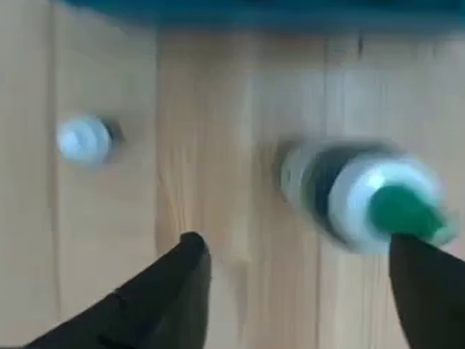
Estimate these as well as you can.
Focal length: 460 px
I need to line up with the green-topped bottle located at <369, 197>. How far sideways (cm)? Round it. right: 2 centimetres
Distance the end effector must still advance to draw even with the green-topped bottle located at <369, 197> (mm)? 14 millimetres
